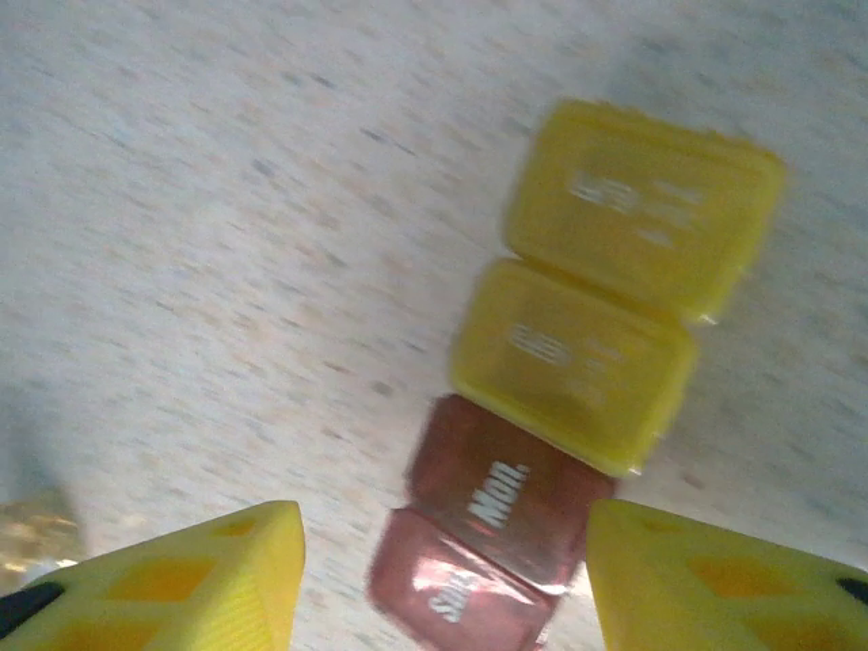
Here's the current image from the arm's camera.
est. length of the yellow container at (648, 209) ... 0.041 m.
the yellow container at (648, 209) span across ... 0.028 m.
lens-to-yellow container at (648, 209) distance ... 0.088 m.
